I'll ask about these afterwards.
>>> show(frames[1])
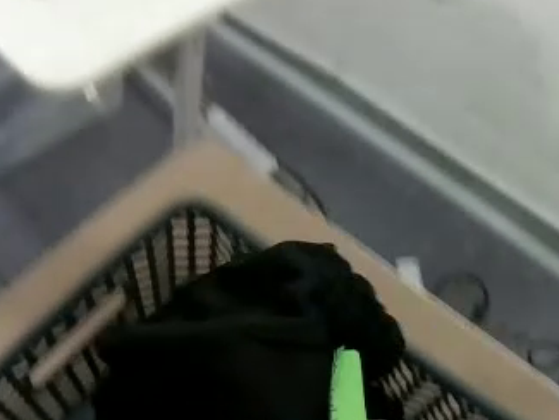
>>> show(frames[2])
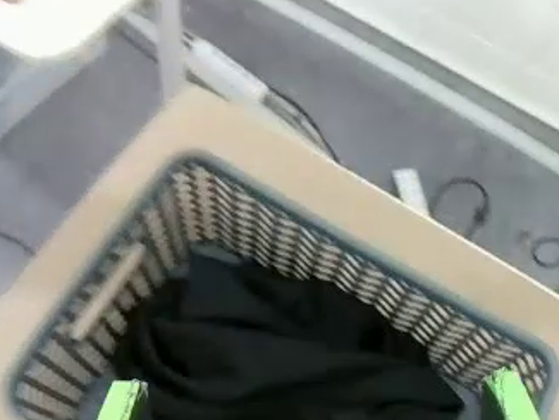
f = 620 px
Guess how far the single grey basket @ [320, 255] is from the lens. 1.4 ft
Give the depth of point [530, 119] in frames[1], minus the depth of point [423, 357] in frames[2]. 3.3 ft
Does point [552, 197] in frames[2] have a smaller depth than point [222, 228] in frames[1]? no
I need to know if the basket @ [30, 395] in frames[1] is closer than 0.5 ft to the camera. no
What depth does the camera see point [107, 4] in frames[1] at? 2.3 ft
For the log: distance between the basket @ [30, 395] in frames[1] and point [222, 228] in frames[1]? 0.5 ft
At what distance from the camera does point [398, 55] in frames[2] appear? 5.9 ft
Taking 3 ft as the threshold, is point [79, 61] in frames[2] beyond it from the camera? yes
